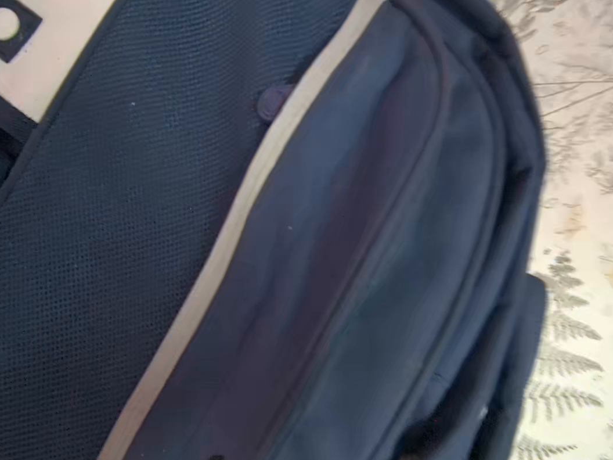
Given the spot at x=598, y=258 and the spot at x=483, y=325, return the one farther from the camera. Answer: spot at x=598, y=258
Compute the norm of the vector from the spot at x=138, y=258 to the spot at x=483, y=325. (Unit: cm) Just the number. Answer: 14.6
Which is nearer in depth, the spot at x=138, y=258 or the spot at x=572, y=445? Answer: spot at x=138, y=258
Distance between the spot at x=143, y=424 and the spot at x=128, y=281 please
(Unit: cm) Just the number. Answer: 5.5
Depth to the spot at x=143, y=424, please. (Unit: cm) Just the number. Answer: 15.8
